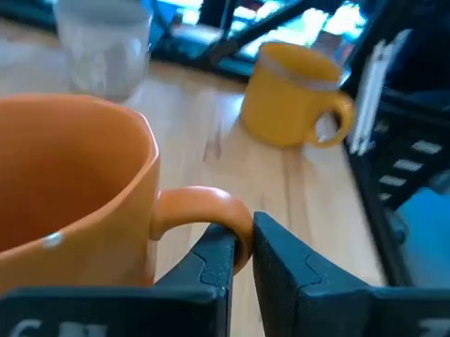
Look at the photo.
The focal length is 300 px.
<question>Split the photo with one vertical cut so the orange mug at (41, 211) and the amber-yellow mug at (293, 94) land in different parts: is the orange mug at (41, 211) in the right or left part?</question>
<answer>left</answer>
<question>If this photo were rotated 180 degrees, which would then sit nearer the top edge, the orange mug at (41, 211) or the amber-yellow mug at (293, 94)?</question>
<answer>the orange mug</answer>
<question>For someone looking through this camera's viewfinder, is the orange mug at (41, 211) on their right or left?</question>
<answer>left</answer>
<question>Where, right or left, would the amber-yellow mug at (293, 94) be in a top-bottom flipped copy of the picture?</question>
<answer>right</answer>
